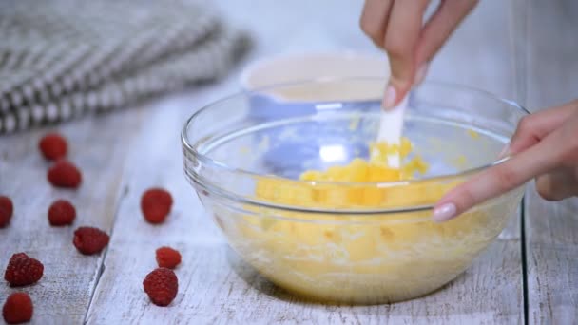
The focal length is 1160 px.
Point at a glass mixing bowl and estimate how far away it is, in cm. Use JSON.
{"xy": [347, 215], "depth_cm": 68.8}
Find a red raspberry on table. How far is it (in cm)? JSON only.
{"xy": [161, 286], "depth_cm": 73.4}
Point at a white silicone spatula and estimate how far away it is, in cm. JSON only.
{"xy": [393, 129], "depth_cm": 82.1}
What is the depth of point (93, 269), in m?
0.792
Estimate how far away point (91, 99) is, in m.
1.100
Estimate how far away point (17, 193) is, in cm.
92.1
